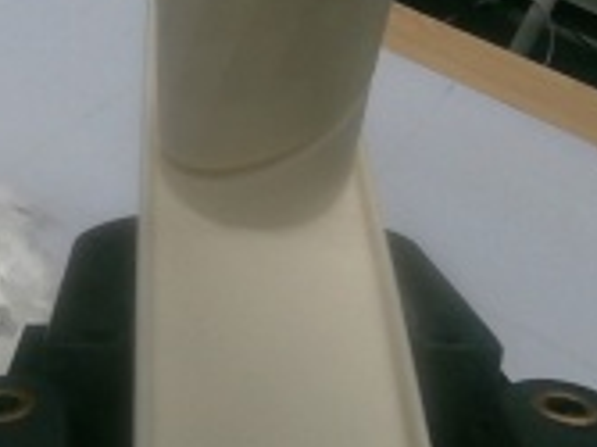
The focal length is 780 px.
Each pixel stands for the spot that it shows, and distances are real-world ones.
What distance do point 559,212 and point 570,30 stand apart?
1.428 meters

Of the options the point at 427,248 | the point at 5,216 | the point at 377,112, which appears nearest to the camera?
the point at 5,216

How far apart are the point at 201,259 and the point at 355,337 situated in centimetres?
1.9

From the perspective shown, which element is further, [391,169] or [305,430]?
[391,169]

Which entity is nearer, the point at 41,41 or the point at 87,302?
the point at 87,302

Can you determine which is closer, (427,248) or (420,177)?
(427,248)

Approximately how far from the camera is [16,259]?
0.877 ft

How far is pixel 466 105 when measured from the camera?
42.3cm

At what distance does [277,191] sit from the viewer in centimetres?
9.5

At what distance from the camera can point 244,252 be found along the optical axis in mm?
90

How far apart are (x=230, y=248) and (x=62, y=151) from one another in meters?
0.249

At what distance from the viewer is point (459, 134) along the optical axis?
40.1cm

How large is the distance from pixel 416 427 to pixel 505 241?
0.282 m

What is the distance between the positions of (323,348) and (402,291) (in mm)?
16

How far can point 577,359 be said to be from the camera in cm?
30.8

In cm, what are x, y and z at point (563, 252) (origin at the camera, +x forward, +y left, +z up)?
(35.3, -11.1, -1.3)

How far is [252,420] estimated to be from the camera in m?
0.076

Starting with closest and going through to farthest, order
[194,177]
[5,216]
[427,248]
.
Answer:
[194,177] < [5,216] < [427,248]

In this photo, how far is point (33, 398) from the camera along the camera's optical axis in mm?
70

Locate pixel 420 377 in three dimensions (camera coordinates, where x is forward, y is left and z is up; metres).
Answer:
(0.084, -0.012, -0.016)

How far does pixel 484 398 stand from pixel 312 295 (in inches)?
0.81

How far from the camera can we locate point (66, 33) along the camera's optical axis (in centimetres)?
38.5

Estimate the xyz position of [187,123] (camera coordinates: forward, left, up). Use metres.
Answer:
(0.092, 0.013, 0.012)
